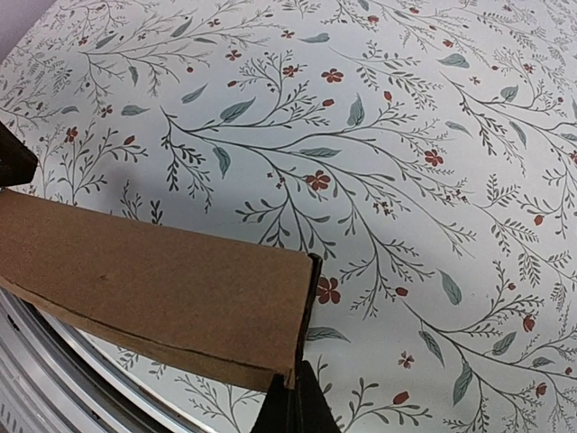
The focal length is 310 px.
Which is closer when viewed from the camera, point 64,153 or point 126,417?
point 126,417

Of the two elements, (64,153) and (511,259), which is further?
(64,153)

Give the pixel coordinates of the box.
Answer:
[153, 271]

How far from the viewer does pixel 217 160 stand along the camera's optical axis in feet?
0.724

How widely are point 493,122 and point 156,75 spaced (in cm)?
30.8

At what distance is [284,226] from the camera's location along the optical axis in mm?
202

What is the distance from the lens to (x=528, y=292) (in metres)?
0.172

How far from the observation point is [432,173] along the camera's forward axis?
204 millimetres

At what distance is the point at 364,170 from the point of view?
20.9 cm

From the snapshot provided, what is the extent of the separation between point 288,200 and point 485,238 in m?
0.144

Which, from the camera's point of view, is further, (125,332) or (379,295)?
(379,295)

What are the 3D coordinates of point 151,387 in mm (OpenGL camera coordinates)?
(-97, -120, -176)

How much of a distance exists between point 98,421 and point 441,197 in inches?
12.28

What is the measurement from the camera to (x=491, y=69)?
229 mm

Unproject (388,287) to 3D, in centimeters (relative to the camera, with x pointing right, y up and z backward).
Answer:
(6.3, -4.6, -18.5)

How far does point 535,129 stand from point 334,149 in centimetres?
19.2

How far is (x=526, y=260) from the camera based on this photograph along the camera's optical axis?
0.179 meters

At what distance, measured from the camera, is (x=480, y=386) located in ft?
0.519
